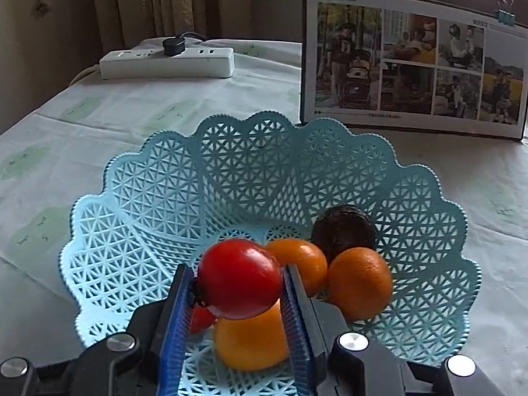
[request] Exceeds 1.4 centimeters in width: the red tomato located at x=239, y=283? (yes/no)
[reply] yes
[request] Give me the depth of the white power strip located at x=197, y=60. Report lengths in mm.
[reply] 444 millimeters
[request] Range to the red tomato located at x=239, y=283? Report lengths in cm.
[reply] 10.4 centimeters
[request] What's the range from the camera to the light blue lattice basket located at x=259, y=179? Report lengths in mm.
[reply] 260 millimeters
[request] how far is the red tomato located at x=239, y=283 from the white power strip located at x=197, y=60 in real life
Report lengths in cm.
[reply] 39.3 centimeters
